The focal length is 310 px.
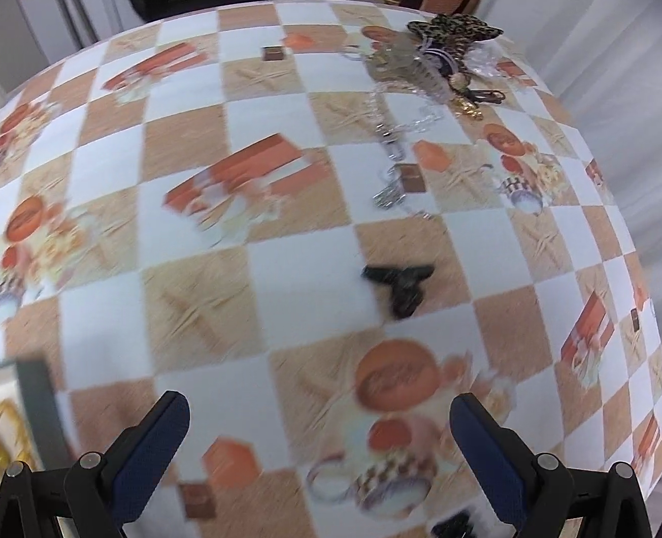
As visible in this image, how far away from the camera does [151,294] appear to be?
6.22 inches

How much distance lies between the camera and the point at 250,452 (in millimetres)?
139

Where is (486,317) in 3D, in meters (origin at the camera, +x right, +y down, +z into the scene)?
(0.102, 0.029, 0.187)

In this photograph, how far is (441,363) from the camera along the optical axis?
0.172 m

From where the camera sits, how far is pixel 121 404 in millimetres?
135

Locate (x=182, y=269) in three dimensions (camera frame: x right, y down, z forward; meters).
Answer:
(-0.085, -0.001, 0.166)

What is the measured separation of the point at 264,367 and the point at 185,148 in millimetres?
157

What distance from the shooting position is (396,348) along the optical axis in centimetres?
17.1

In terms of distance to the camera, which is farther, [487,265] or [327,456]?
[487,265]

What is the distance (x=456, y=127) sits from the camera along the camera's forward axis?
24.2cm

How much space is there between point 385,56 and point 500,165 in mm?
150

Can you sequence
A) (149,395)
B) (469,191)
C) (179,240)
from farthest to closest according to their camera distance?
(469,191) → (179,240) → (149,395)

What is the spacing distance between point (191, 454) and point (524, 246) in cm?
26.7

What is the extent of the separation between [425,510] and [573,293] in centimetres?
21.0

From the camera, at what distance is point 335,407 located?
0.155 meters

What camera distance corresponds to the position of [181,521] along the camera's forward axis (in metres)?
0.117

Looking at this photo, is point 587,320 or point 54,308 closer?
point 54,308
